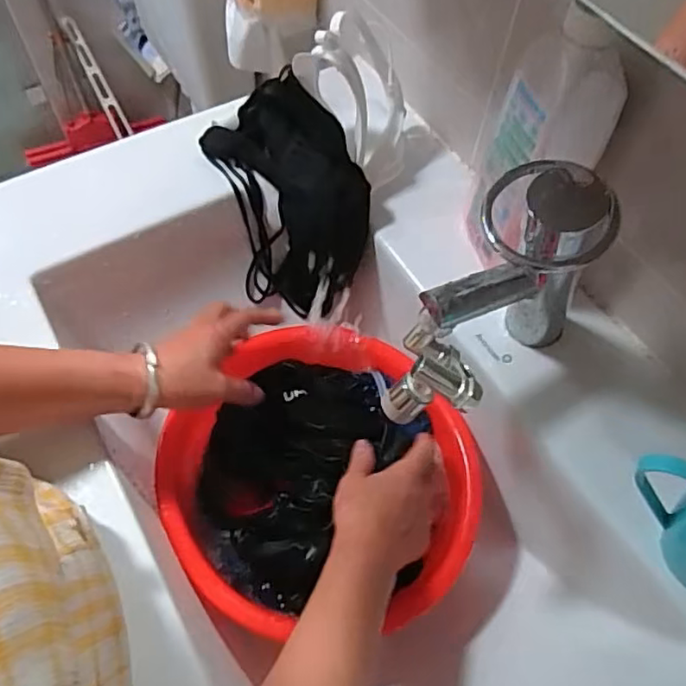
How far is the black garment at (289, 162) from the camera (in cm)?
61.2
